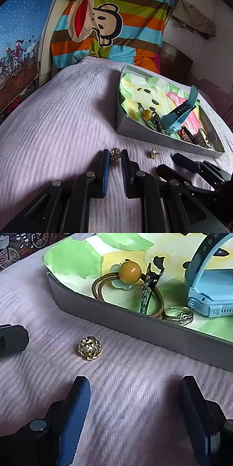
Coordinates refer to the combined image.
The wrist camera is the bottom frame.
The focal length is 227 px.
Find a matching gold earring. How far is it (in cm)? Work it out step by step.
Pixel: (87, 349)
Edge pixels: (78, 354), (100, 343)
Size in the image = √((100 - 78)² + (354 - 343)²) = 25 px
Real size ≈ 1.5 cm
Distance = focal length × real size / size in the image = 227 × 1.5 / 25 = 13.6 cm
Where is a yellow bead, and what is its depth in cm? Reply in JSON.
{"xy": [129, 270], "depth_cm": 16.7}
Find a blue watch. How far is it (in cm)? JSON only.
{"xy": [226, 283], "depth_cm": 14.3}
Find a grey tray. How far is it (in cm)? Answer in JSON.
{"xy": [204, 349], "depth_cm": 10.9}
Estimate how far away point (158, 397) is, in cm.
11.1
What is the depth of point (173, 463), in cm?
8.7
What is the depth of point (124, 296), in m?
0.178
